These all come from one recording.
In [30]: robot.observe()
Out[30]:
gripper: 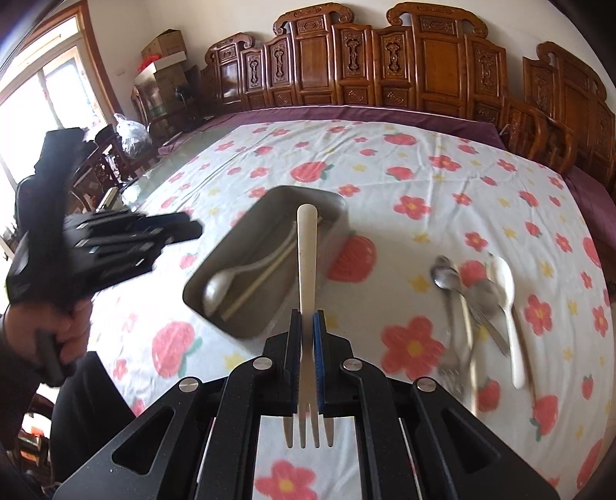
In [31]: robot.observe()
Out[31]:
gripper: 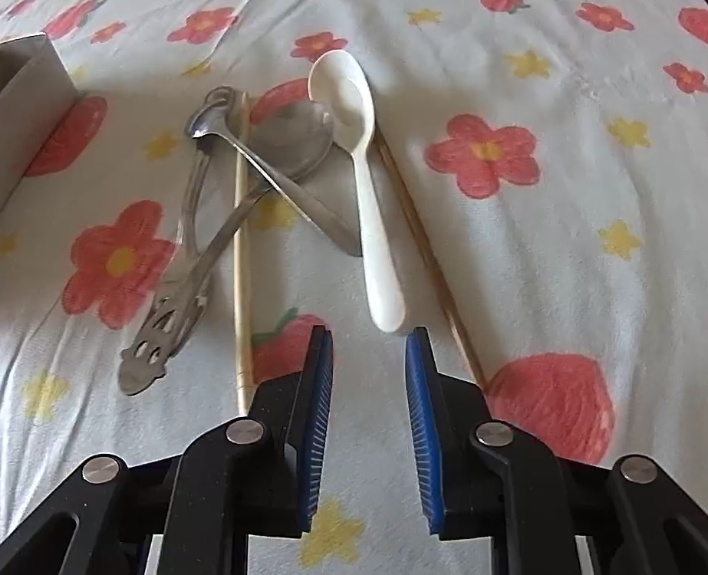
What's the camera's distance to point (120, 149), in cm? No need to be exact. roughly 24 cm
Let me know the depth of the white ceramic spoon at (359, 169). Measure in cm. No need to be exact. roughly 21 cm
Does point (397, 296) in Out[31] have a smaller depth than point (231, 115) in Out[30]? yep
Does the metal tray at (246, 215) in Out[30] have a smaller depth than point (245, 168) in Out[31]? nope
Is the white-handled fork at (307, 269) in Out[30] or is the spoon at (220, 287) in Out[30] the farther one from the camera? the spoon
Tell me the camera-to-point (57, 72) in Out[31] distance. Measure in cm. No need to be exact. roughly 25 cm
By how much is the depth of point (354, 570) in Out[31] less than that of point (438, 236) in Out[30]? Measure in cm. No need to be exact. 15 cm
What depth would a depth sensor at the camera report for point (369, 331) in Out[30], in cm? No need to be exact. roughly 22 cm
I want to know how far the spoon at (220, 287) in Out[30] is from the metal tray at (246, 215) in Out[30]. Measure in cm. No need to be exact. roughly 10 cm
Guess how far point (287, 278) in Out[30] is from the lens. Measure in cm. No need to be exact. roughly 28 cm
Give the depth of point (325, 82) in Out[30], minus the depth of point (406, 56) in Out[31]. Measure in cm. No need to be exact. 80 cm
